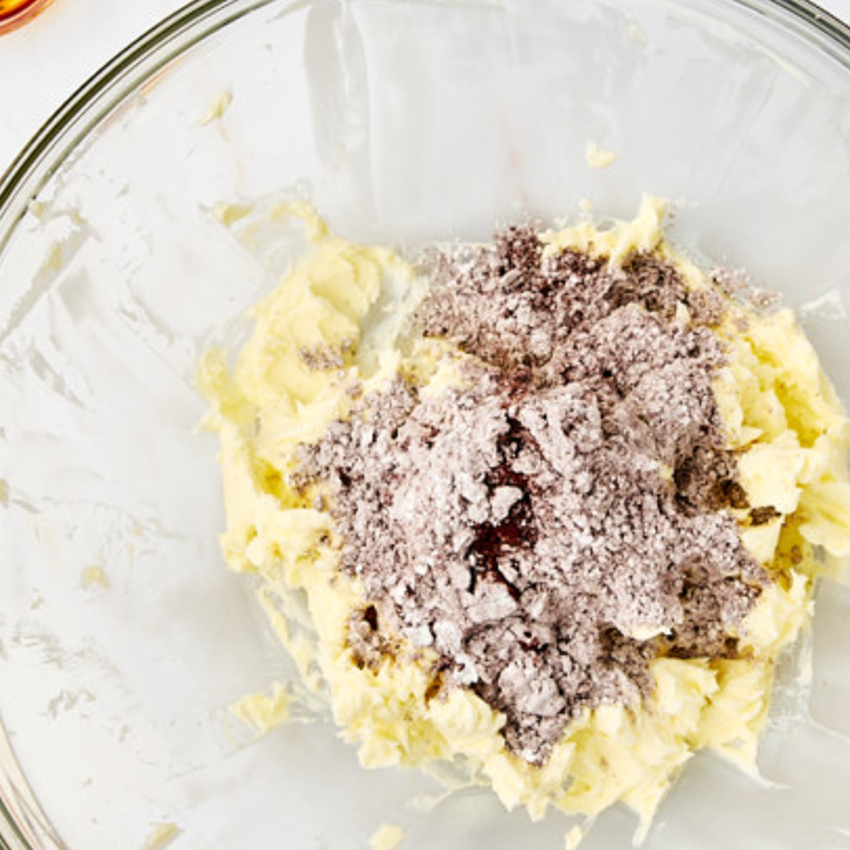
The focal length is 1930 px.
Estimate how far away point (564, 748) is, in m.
0.41
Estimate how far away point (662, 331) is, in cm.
42.3
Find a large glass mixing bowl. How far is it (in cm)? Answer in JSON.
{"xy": [170, 641], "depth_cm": 43.8}
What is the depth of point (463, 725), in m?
0.41
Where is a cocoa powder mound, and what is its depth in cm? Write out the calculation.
Pixel: (547, 486)
Edge pixels: (518, 754), (572, 252)
Apparent size = √((572 − 518)² + (754 − 252)²) = 505 px
Real size ≈ 10.7 cm
Distance from the camera = focal length × real size ÷ apparent size = 1930 × 10.7 ÷ 505 = 40.9 cm
